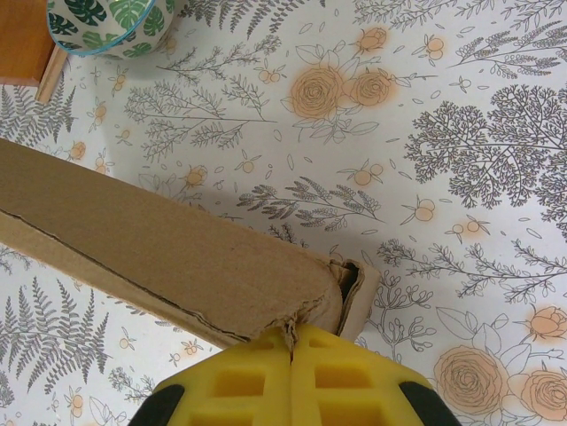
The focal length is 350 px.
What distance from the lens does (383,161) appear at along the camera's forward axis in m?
0.242

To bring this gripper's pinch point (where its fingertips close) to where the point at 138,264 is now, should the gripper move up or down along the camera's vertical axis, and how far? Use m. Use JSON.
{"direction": "up", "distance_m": 0.021}

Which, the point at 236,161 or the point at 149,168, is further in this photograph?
the point at 149,168

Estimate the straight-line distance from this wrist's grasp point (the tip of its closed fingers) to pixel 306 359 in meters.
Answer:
0.022

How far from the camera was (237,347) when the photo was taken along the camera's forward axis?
7.8 cm

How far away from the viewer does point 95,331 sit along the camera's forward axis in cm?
29.6

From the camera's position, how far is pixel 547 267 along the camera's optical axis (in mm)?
203

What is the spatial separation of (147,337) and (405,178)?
0.235 metres

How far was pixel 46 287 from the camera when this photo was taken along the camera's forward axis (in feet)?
1.054

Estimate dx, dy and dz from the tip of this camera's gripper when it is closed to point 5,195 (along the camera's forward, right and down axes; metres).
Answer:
(0.029, -0.101, -0.042)

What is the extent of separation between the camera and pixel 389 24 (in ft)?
0.841

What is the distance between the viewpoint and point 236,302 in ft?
0.290

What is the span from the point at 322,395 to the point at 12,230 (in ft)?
0.377

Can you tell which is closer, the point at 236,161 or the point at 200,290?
the point at 200,290

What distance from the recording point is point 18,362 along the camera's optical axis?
1.044 feet

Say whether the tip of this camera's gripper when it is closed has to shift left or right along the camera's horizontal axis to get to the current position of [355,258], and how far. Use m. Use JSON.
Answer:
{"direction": "right", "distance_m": 0.047}

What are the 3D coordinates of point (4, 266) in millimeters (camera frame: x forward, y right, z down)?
(343, -282, 54)

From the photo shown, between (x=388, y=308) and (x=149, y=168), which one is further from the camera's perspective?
(x=149, y=168)

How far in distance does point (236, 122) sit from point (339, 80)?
88 millimetres

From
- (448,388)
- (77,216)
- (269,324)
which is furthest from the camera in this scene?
(448,388)

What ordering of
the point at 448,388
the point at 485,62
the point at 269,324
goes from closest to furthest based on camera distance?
the point at 269,324, the point at 448,388, the point at 485,62

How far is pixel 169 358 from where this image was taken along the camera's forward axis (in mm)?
270

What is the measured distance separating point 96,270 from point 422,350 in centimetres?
19.6

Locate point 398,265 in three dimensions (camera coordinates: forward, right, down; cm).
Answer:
(22.9, 7.4, 3.5)

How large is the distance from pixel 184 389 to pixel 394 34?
0.887 feet

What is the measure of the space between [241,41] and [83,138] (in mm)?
181

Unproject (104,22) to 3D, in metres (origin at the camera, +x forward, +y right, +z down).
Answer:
(0.328, -0.175, -0.182)
